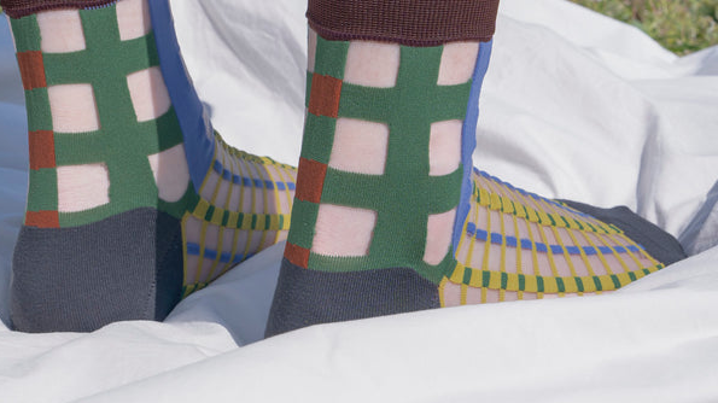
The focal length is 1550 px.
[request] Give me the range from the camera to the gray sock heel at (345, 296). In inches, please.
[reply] The z-distance from the camera to the gray sock heel at (345, 296) is 26.2 inches.
